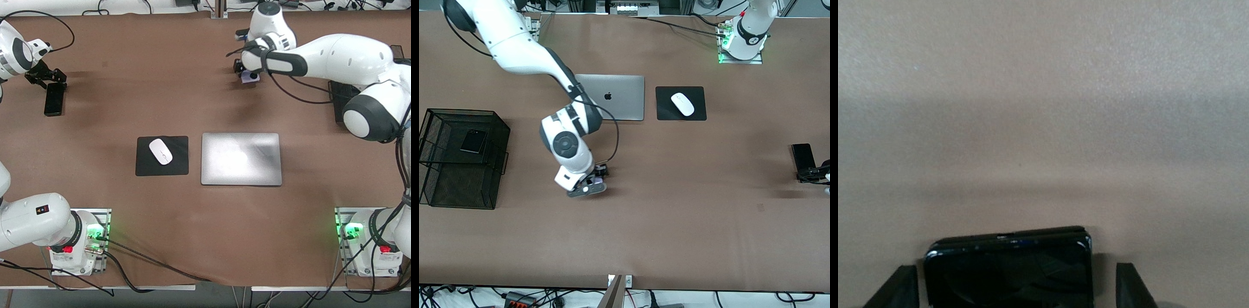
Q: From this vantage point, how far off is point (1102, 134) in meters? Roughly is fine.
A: 0.14
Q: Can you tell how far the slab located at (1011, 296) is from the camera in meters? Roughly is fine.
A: 0.15
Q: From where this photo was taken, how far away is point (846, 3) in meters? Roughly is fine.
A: 0.13
